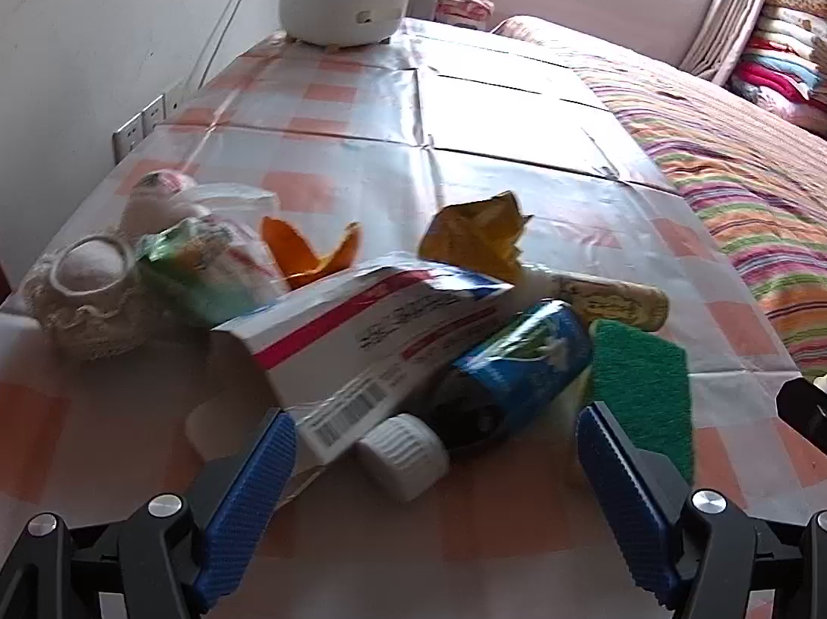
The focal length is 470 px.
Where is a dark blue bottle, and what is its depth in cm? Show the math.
Position in the image: (497, 388)
Endpoints: (451, 364), (504, 438)
Apparent size = sqrt((504 - 451)^2 + (438 - 364)^2) = 91 px
True size ≈ 3.6 cm
Distance from the camera = focal length * true size / apparent size = 470 * 3.6 / 91 = 18.6 cm
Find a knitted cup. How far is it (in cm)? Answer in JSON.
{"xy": [87, 296], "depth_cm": 16.5}
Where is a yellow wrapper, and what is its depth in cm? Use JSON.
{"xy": [475, 232], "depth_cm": 25.2}
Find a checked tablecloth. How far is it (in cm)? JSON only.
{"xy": [490, 152], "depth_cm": 43.6}
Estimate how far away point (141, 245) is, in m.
0.176
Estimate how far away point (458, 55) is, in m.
0.718
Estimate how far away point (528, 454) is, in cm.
20.2
